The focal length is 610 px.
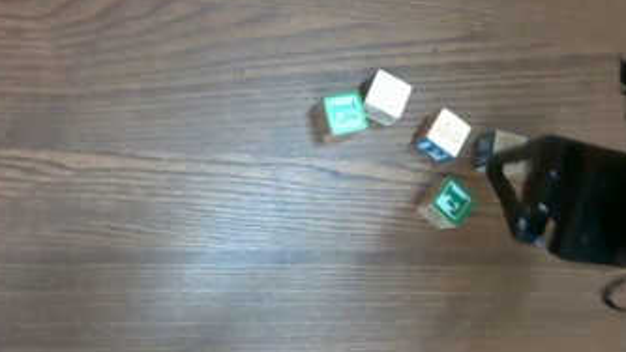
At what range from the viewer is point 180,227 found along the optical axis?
1.483 feet

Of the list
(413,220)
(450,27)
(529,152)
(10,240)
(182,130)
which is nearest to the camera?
(529,152)

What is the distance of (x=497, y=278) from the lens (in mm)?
506

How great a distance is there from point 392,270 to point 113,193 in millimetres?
219

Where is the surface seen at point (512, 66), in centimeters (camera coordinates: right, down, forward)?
(18.0, -9.9, 53.9)

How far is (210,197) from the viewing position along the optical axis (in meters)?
0.460

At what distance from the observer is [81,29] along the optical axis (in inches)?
18.01

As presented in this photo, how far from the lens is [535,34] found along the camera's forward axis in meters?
0.550

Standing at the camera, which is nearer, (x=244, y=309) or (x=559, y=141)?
(x=559, y=141)

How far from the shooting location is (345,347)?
46.7 centimetres

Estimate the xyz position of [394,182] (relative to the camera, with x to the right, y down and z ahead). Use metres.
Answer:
(0.067, 0.006, 0.496)

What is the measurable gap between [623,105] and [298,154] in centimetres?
32.5

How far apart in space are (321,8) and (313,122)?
0.320 ft

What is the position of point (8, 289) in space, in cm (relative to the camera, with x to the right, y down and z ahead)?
(-20.4, 7.6, 42.0)

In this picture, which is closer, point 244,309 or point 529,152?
point 529,152

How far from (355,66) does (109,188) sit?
0.701ft

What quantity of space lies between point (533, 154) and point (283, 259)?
0.665ft

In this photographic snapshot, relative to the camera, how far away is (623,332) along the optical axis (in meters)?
0.526

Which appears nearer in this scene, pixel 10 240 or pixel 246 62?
pixel 10 240

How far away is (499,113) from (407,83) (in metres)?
0.089

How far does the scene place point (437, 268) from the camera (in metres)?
0.494

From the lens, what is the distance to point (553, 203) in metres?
0.347

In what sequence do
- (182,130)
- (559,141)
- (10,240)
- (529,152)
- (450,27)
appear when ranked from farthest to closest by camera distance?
(450,27), (182,130), (10,240), (529,152), (559,141)
